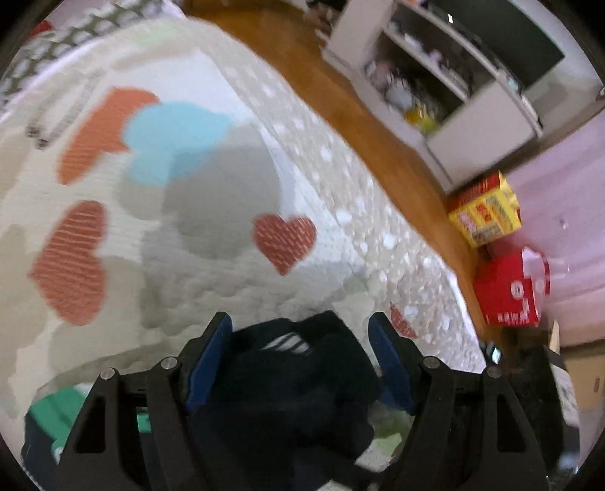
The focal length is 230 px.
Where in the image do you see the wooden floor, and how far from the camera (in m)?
(340, 94), 1.043 m

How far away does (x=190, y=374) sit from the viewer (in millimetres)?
66

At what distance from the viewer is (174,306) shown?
0.409 ft

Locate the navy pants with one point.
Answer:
(290, 382)

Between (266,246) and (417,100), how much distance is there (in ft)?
4.15

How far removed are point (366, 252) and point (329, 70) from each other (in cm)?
148.1

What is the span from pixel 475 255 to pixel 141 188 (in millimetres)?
1371

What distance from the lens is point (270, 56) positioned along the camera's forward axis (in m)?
1.03

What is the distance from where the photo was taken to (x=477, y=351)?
0.20 metres

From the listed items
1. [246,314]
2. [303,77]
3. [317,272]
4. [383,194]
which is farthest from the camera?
[303,77]

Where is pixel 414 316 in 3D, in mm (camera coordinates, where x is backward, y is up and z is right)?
(-177, -53, 98)

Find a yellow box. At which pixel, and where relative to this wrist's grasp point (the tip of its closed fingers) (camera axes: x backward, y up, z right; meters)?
[487,211], offset (-0.686, 0.233, 0.877)

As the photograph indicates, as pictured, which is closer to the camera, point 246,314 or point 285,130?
point 246,314

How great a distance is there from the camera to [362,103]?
1081 millimetres

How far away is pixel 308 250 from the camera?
16.3cm

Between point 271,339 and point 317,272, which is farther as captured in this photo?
point 317,272

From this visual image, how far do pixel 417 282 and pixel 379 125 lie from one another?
45.30 inches

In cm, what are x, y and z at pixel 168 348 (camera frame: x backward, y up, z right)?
(-11.7, -5.7, -8.1)

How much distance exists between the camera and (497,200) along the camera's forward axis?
739 mm

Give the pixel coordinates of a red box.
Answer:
(510, 291)

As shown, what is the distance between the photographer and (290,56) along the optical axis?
1.07 meters
